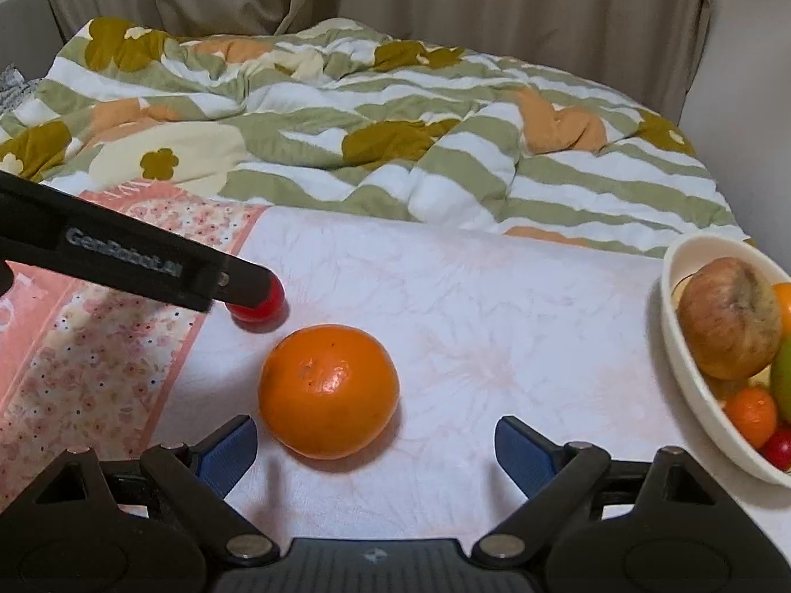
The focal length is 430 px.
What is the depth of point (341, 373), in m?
0.16
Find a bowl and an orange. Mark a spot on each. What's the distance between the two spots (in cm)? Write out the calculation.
Bowl: at (673, 349), depth: about 19.2 cm
Orange: at (329, 392), depth: about 15.9 cm
Difference in the image plane: about 17.9 cm
Depth difference = 19.2 - 15.9 = 3.3 cm
Straight-line distance = sqrt(difference in the image plane^2 + depth difference^2) = sqrt(17.9^2 + 3.3^2) = 18.2 cm
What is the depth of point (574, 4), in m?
0.91
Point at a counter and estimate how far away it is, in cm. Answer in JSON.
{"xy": [484, 288], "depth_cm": 24.6}
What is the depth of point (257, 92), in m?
0.75
